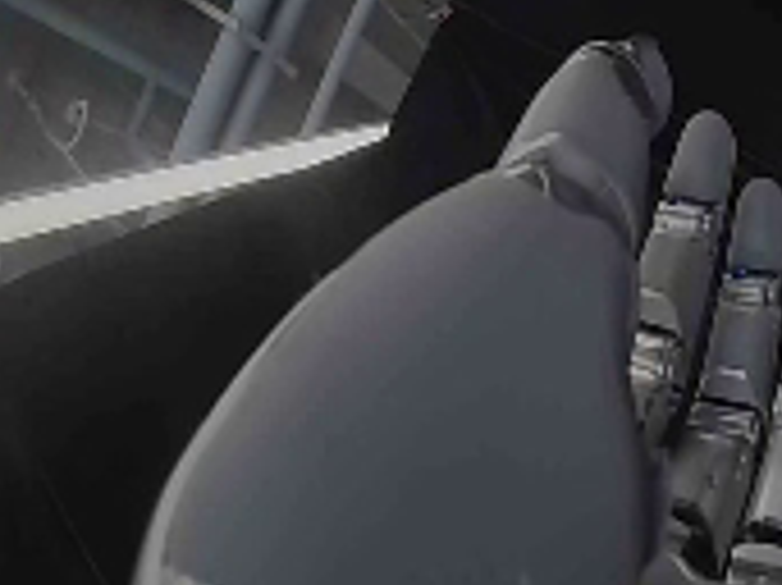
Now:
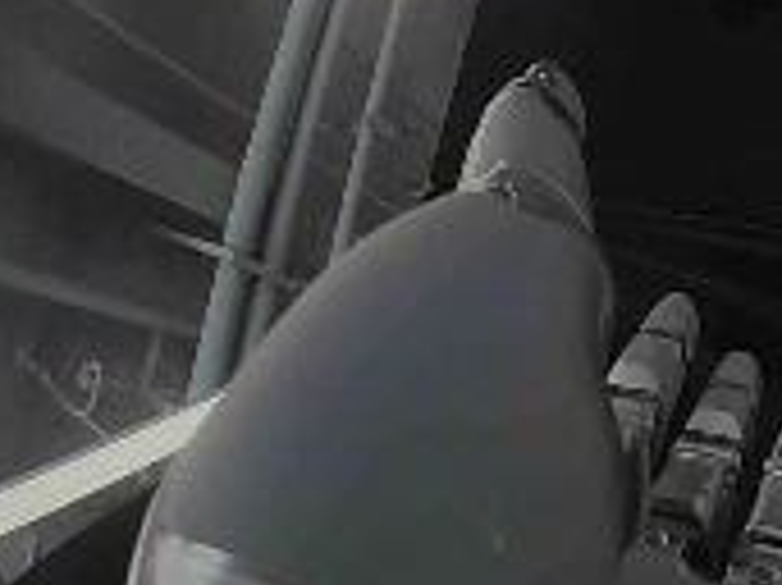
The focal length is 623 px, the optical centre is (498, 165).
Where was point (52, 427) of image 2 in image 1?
[33, 155]
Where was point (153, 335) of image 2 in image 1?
[146, 87]
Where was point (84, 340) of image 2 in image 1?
[77, 76]
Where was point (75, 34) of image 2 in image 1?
out of view
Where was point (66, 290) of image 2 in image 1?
[66, 20]
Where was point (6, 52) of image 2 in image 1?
out of view
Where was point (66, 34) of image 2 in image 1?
out of view
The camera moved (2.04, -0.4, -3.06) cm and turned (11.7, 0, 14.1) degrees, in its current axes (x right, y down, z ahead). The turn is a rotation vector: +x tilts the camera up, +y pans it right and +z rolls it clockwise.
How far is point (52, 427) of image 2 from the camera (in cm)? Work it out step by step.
Same point in image 1: (33, 155)
Lens distortion: too large to triangulate
Depth ≈ 207.7 cm
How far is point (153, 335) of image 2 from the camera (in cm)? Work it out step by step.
Same point in image 1: (146, 87)
Lens distortion: too large to triangulate
Depth ≈ 241.1 cm
